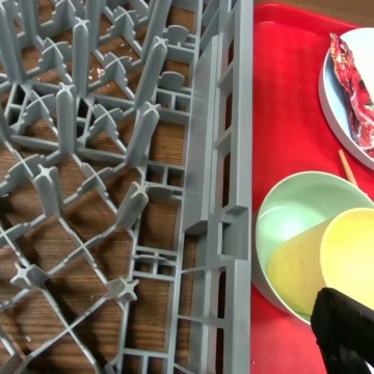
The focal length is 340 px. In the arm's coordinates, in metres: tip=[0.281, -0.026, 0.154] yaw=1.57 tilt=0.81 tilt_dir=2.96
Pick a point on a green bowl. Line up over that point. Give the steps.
Green bowl: at (283, 208)
Going straight down, the gripper lands at: (103, 307)
Gap right in the picture ≈ 0.155 m
Gap up in the picture ≈ 0.085 m
Picture right, in the arm's axes = (cos(yaw), sin(yaw)) = (cos(1.57), sin(1.57)) = (0.001, 1.000)
Picture up, in the arm's axes = (-sin(yaw), cos(yaw)) = (-1.000, 0.001)
Move = gap right × picture right + gap up × picture up = 0.155 × (0.001, 1.000) + 0.085 × (-1.000, 0.001) = (-0.085, 0.155) m
Target = tip + move = (0.281, -0.026) + (-0.085, 0.155) = (0.196, 0.129) m
Distance to move = √((-0.085)² + 0.155²) = 0.177 m
Lined up to begin with (within 0.02 m)? 0.177 ≥ 0.02, so no
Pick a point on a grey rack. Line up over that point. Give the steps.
Grey rack: at (23, 187)
Going straight down, the gripper lands at: (103, 307)
Gap right in the picture ≈ -0.068 m
Gap up in the picture ≈ 0.089 m
Picture right, in the arm's axes = (cos(yaw), sin(yaw)) = (cos(1.57), sin(1.57)) = (0.001, 1.000)
Picture up, in the arm's axes = (-sin(yaw), cos(yaw)) = (-1.000, 0.001)
Move = gap right × picture right + gap up × picture up = -0.068 × (0.001, 1.000) + 0.089 × (-1.000, 0.001) = (-0.089, -0.068) m
Target = tip + move = (0.281, -0.026) + (-0.089, -0.068) = (0.192, -0.094) m
Distance to move = √((-0.089)² + (-0.068)²) = 0.112 m
Lined up to begin with (within 0.02 m)? 0.112 ≥ 0.02, so no
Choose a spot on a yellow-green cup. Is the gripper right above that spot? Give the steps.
Yellow-green cup: at (361, 275)
Going straight down, the gripper lands at: (103, 307)
Gap right in the picture ≈ 0.171 m
Gap up in the picture ≈ 0.022 m
Picture right, in the arm's axes = (cos(yaw), sin(yaw)) = (cos(1.57), sin(1.57)) = (0.001, 1.000)
Picture up, in the arm's axes = (-sin(yaw), cos(yaw)) = (-1.000, 0.001)
Move = gap right × picture right + gap up × picture up = 0.171 × (0.001, 1.000) + 0.022 × (-1.000, 0.001) = (-0.022, 0.171) m
Target = tip + move = (0.281, -0.026) + (-0.022, 0.171) = (0.259, 0.145) m
Distance to move = √((-0.022)² + 0.171²) = 0.172 m
Lined up (within 0.02 m)? 0.172 ≥ 0.02, so no
